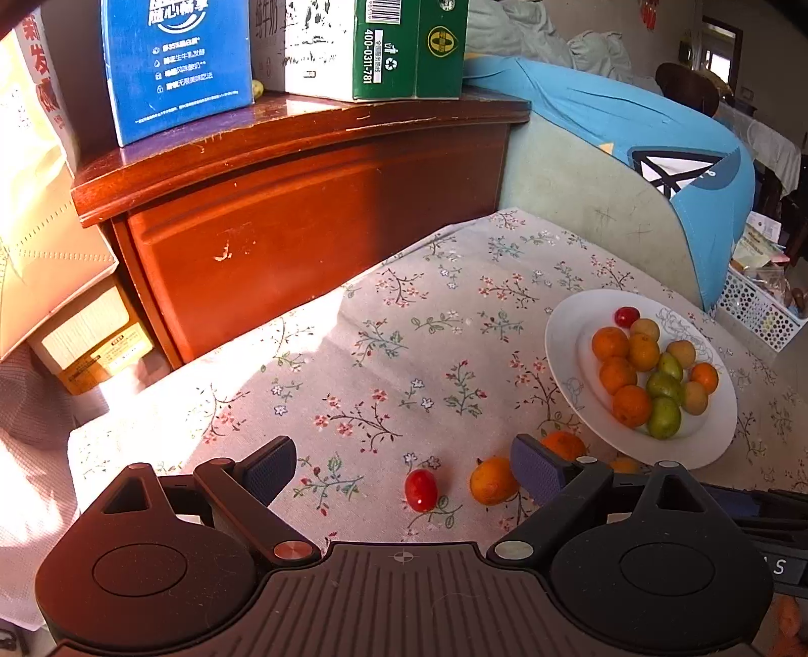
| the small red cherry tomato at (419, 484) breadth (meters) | 0.019 |
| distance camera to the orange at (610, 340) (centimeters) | 27.6 |
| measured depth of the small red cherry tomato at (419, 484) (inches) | 8.1 |
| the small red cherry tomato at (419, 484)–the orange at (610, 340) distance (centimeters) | 19.3 |
